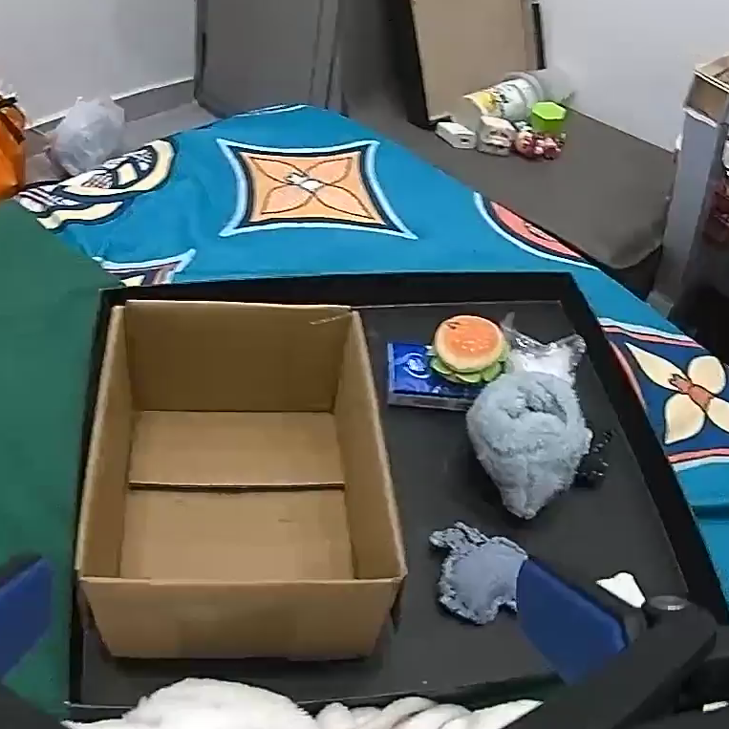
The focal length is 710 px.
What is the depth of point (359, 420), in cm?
41.8
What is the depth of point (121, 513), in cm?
42.2
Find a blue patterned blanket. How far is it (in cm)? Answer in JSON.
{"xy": [294, 189], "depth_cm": 72.1}
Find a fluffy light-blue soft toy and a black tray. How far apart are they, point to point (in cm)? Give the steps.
Fluffy light-blue soft toy: pixel (527, 430), depth ≈ 43.0 cm
Black tray: pixel (633, 525), depth ≈ 45.8 cm
Gap in the image plane ≈ 12.0 cm
Depth gap = 45.8 - 43.0 = 2.8 cm
Straight-line distance = √(gap in the image plane² + depth gap²) = √(12.0² + 2.8²) = 12.3 cm
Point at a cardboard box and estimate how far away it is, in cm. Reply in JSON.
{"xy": [236, 503], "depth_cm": 44.3}
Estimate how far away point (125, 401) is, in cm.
45.2
